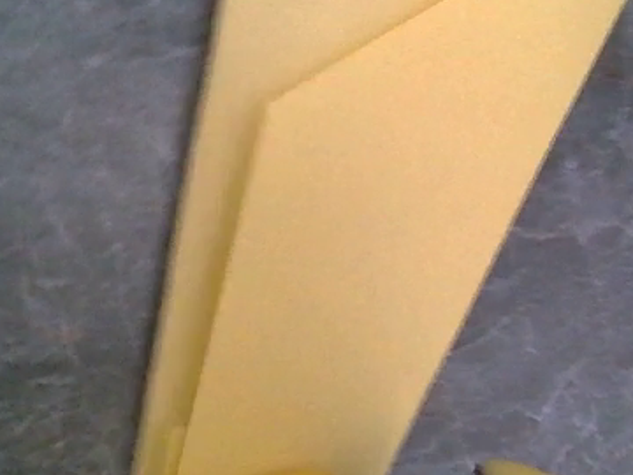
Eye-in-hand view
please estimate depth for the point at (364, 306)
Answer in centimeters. 10.7 cm
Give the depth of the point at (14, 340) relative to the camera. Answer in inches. 3.2 in
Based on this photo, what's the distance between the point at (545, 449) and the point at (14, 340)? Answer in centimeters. 9.8 cm
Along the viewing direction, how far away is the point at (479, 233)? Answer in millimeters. 120 mm
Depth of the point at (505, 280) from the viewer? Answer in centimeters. 12.5 cm
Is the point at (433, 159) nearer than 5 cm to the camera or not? no
